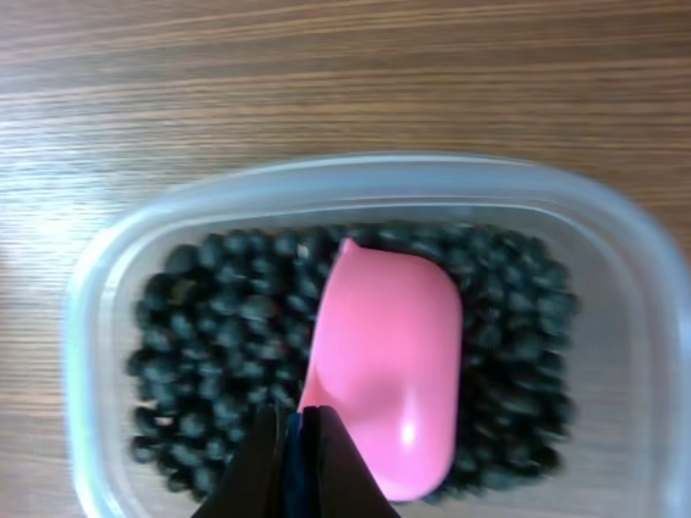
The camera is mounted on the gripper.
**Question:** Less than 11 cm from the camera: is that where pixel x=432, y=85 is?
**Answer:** no

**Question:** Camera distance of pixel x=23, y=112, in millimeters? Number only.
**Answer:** 199

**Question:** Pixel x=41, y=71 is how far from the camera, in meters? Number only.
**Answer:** 0.197

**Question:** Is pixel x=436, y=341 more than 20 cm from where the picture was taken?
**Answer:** no

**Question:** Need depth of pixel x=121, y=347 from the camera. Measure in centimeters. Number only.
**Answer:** 20.0

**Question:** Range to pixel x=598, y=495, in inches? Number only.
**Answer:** 7.5

